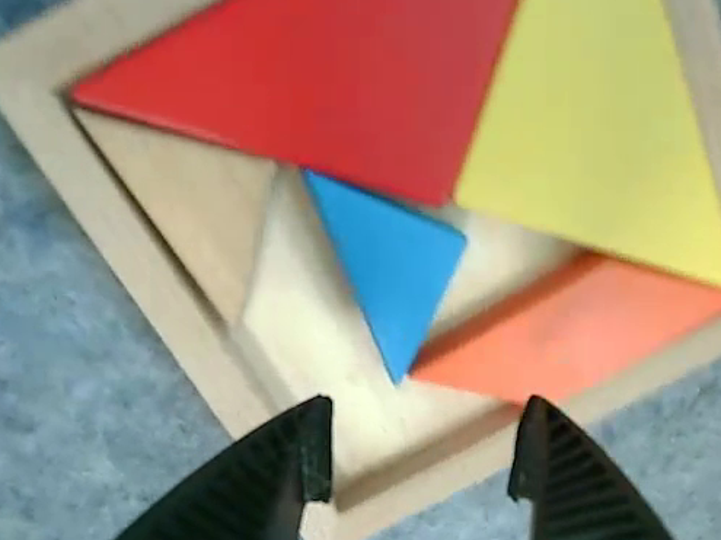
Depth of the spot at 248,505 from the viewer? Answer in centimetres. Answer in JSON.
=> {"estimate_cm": 9.3}
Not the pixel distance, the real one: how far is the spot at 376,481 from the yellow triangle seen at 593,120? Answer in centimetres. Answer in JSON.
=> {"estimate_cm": 9.0}
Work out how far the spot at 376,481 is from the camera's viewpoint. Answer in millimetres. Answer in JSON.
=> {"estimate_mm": 150}
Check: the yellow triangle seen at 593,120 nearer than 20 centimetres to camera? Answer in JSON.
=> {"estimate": true}
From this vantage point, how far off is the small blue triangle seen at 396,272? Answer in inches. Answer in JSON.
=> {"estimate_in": 5.1}
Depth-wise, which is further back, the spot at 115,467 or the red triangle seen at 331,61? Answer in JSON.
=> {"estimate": "spot at 115,467"}
